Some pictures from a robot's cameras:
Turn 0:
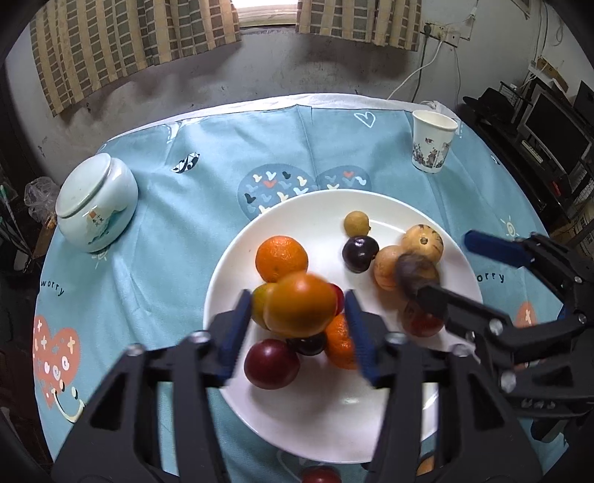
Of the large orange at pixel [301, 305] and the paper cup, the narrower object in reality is the large orange.
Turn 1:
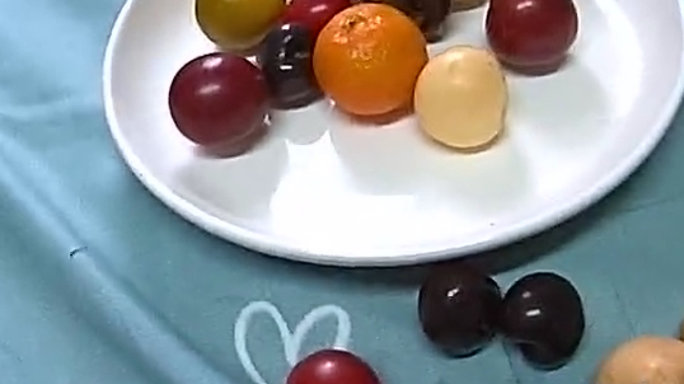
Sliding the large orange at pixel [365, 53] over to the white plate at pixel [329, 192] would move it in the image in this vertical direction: down.
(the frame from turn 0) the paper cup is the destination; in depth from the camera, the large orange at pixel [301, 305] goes farther
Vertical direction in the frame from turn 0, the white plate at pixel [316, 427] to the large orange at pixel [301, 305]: up.
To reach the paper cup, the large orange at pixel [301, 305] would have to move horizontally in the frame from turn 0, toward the right.
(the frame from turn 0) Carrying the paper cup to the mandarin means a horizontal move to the left in the frame.
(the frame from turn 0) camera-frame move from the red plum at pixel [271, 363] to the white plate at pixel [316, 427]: 3.2 cm right, 6.4 cm down and 0.5 cm back
